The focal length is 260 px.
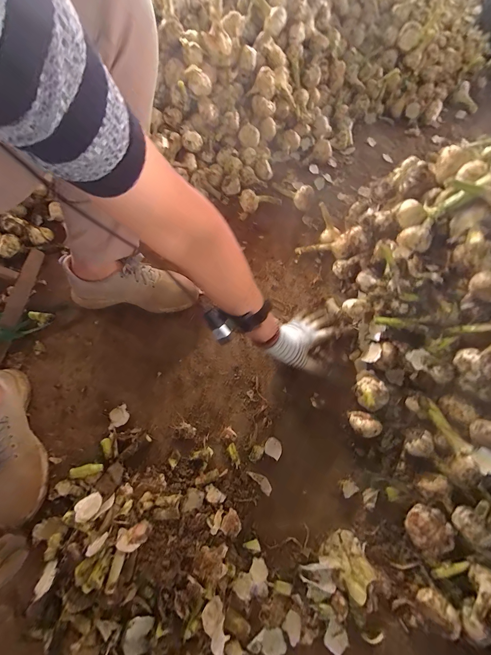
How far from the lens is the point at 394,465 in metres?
0.444

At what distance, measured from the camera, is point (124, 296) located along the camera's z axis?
51.5cm

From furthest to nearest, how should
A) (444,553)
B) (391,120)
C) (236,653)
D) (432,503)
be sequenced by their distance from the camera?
(391,120) → (432,503) → (444,553) → (236,653)

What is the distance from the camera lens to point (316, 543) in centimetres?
40.3

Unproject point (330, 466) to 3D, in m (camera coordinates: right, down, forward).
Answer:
(0.148, 0.242, 0.450)

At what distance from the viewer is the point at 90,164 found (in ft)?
0.605

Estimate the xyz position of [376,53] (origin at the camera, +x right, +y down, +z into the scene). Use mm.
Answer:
(417, -872, 823)

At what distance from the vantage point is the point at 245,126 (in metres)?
0.671

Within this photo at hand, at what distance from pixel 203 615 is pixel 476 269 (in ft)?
2.023

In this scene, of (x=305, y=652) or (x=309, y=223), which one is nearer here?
(x=305, y=652)

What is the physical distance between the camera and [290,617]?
35.8 cm

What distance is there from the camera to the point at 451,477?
400 mm

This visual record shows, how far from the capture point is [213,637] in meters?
0.326

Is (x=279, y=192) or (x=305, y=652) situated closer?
(x=305, y=652)

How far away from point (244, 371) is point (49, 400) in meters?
0.368

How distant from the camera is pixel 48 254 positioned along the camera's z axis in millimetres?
591

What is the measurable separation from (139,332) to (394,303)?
1.626 ft

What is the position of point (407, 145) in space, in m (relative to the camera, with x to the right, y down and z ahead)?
(0.501, -0.563, 0.800)

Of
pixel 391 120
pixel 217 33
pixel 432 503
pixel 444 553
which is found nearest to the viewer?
pixel 444 553

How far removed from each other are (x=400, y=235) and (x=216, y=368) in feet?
1.348

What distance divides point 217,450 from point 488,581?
0.409m

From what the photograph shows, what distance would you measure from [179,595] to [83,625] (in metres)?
0.121

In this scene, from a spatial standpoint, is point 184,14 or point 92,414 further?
point 184,14
